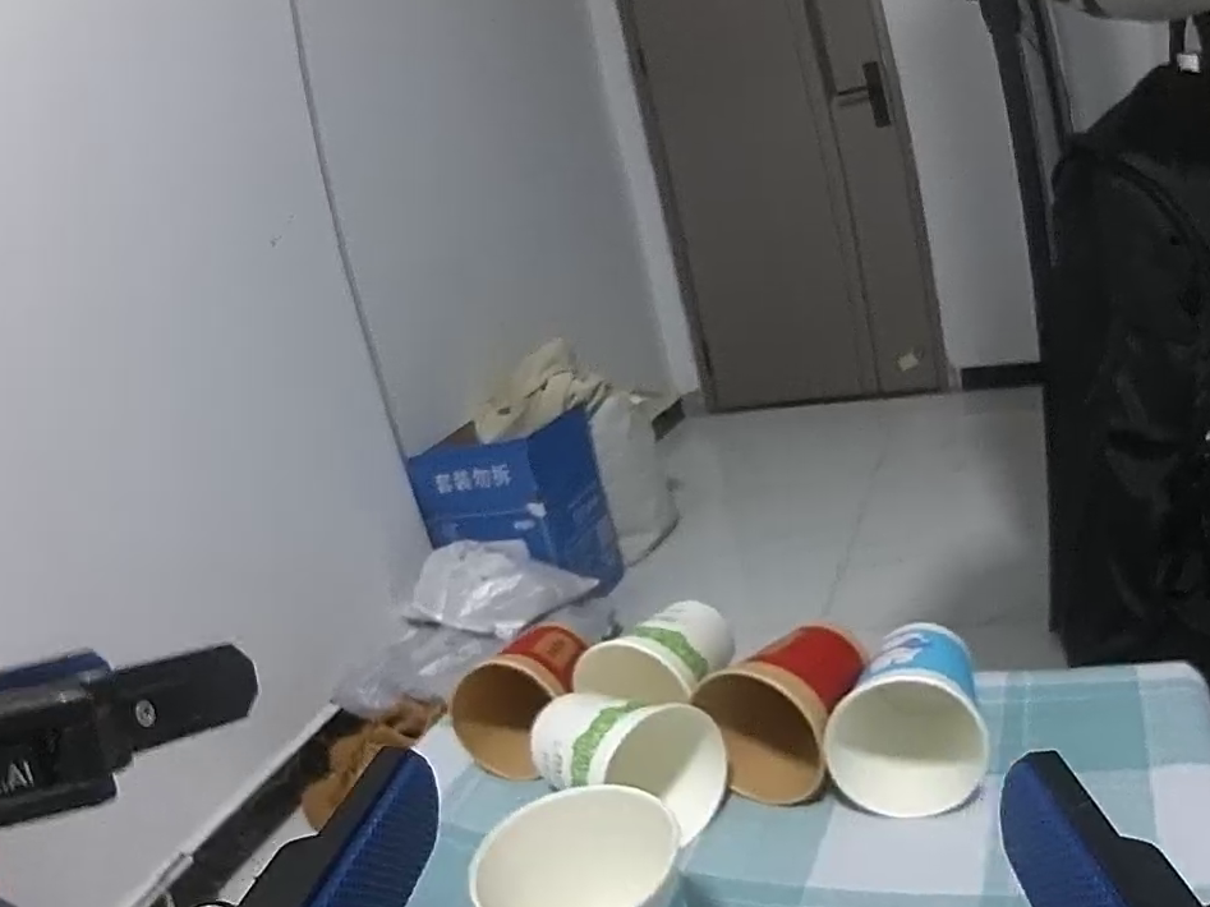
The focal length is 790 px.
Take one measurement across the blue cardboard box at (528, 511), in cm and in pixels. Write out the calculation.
Real span ≈ 34.6 cm
Endpoints: (430, 535), (604, 493)
Span in the image = √((604 - 430)² + (535 - 493)²) = 179 px
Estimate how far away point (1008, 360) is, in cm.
234.8
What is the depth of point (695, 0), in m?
2.12
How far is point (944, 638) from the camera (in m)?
0.36
